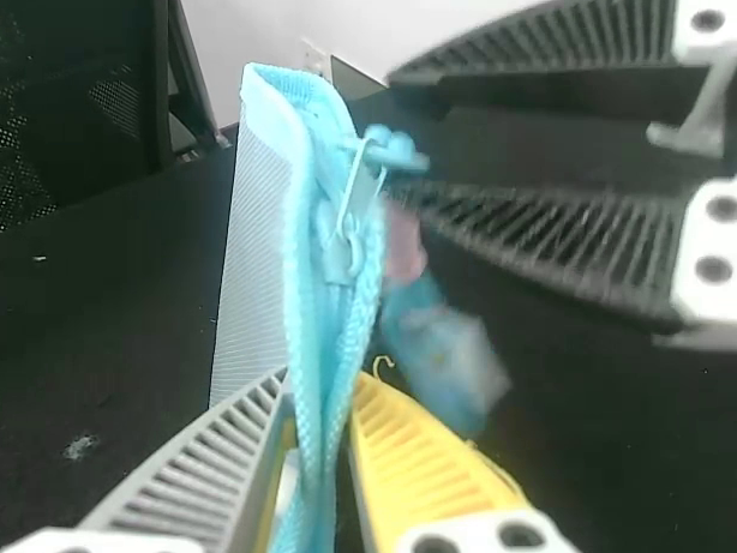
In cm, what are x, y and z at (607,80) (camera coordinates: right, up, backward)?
(6.1, 5.0, -13.9)

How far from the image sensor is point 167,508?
80mm

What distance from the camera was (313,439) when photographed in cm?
10.6

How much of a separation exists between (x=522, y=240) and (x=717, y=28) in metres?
0.064

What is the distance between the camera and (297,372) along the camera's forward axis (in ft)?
0.347

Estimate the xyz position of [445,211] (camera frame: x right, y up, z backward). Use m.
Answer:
(0.023, 0.019, -0.159)

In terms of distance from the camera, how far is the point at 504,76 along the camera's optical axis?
0.150 metres

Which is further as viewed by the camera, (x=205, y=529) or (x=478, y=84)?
(x=478, y=84)

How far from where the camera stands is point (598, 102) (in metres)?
0.145

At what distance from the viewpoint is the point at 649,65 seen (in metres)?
0.131

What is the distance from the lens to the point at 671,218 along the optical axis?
0.125 m

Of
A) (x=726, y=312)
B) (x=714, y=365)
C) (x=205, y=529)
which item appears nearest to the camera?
(x=205, y=529)

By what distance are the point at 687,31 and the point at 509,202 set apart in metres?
0.055

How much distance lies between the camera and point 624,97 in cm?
14.0

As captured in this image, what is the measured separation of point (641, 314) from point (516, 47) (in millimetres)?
81

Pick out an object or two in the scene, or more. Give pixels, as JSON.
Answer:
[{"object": "pouch", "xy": [258, 228]}]

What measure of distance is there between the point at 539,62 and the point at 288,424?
113 mm

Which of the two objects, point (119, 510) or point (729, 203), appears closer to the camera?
point (119, 510)
